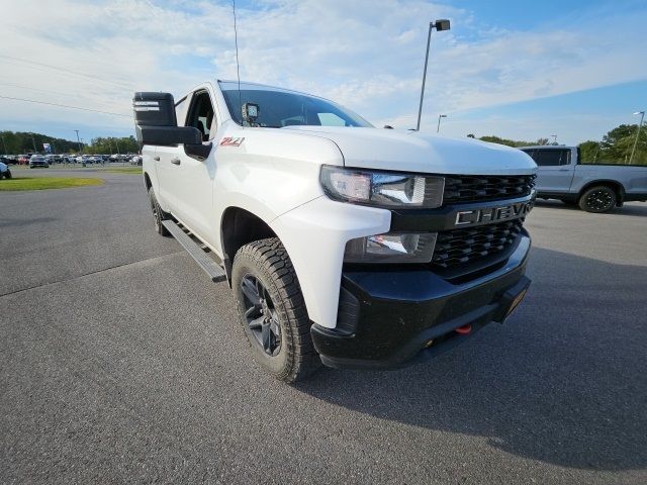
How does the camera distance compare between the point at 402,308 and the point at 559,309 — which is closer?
the point at 402,308

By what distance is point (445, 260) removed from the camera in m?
1.54

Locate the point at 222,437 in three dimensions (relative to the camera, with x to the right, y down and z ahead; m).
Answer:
(-0.52, 1.00, 1.63)

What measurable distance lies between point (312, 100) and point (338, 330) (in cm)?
246

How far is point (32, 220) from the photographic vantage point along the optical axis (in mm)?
6555

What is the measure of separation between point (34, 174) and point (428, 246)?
34663 mm

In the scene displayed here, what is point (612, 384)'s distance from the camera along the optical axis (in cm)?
206

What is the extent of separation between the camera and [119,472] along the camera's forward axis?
144 cm

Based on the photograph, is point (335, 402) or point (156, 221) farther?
point (156, 221)

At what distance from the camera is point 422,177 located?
4.53ft

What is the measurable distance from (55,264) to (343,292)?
14.2 ft

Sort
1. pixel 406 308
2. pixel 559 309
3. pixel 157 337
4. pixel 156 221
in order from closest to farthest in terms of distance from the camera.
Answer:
1. pixel 406 308
2. pixel 157 337
3. pixel 559 309
4. pixel 156 221

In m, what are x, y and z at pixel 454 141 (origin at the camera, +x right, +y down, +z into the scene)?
(0.69, -0.53, 1.68)

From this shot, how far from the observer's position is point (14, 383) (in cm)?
196

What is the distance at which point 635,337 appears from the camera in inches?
102

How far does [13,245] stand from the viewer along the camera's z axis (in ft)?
15.7

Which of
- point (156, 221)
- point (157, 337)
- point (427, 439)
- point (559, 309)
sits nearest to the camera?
point (427, 439)

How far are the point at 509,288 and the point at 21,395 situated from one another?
2898mm

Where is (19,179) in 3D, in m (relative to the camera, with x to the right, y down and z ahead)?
(-17.73, -3.69, 18.59)

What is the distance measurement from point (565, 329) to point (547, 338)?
28cm

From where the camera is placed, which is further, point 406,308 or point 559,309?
point 559,309

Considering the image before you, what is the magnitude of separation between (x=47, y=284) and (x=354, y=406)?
3519 millimetres

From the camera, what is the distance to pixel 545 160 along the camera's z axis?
369 inches
